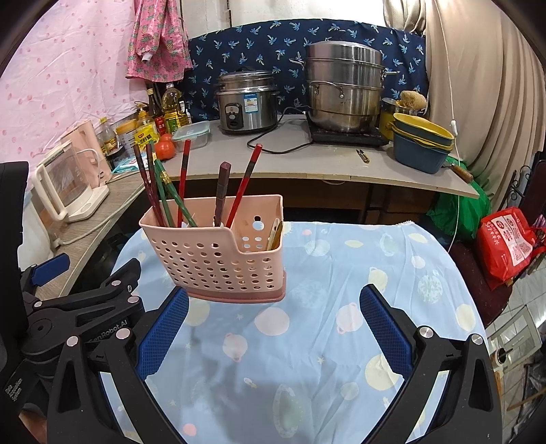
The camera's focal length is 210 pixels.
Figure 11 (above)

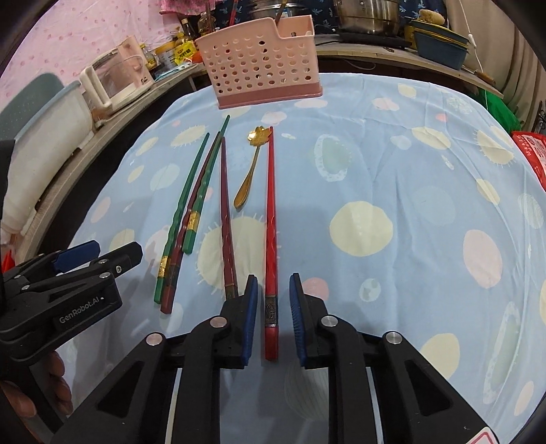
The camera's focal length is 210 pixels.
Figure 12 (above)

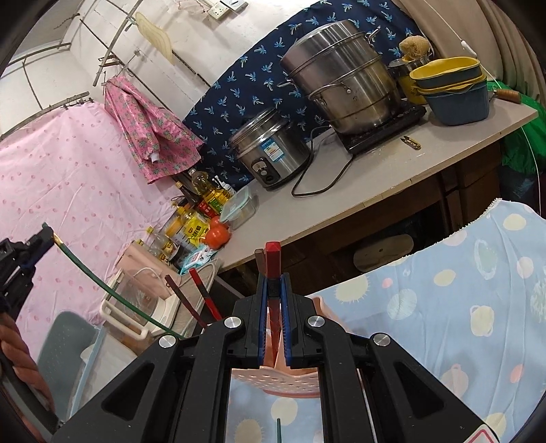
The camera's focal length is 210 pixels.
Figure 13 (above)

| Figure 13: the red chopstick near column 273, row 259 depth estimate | 10.6 centimetres |
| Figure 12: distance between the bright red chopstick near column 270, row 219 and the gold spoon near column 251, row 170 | 6.8 centimetres |
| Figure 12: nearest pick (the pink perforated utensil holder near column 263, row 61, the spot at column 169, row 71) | the pink perforated utensil holder near column 263, row 61 |
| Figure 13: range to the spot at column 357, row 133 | 54.1 centimetres |
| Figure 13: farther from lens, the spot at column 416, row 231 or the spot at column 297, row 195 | the spot at column 416, row 231 |
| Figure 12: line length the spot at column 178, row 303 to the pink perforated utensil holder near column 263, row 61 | 33.0 centimetres |
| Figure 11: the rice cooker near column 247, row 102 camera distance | 67.6 centimetres |
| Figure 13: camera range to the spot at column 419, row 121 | 45.2 centimetres |
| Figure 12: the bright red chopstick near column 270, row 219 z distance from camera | 16.0 centimetres |
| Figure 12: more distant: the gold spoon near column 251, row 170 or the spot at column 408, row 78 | the spot at column 408, row 78 |
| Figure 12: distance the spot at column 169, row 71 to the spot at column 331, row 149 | 86.5 centimetres |
